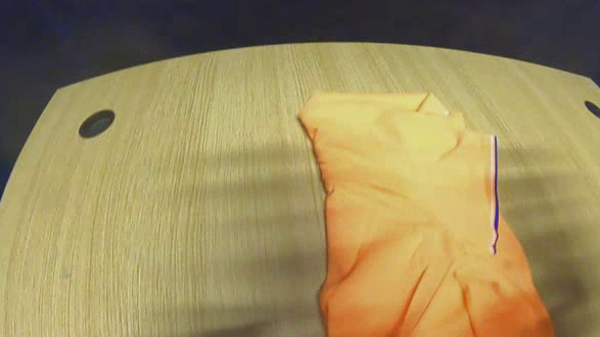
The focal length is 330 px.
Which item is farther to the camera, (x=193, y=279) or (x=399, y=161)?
(x=399, y=161)

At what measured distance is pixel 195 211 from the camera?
0.30 m

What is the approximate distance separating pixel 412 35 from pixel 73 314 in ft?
2.07

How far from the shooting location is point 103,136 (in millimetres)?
394

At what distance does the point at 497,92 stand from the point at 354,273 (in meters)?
0.41

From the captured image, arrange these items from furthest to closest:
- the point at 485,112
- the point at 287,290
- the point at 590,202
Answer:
1. the point at 485,112
2. the point at 590,202
3. the point at 287,290

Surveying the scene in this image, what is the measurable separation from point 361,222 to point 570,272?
0.24 metres

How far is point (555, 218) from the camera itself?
0.28m

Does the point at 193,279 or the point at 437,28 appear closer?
the point at 193,279

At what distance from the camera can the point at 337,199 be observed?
295 mm

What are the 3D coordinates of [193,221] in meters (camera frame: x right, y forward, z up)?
(-0.101, 0.294, -0.053)

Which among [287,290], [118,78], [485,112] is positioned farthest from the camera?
[118,78]

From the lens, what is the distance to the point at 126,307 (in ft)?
0.77

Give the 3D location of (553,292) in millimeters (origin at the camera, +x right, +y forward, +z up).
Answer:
(245, 223, -124)

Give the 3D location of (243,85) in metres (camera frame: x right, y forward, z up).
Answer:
(-0.079, 0.443, 0.134)

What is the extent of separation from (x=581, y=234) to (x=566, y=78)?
468mm

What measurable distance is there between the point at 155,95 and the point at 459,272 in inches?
18.34

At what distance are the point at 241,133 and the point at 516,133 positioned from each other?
14.04 inches

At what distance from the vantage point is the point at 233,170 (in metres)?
0.34

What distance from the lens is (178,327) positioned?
0.733 feet

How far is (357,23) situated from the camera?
18.66 inches

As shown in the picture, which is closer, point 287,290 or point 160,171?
point 287,290

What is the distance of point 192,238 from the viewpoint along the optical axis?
0.922ft
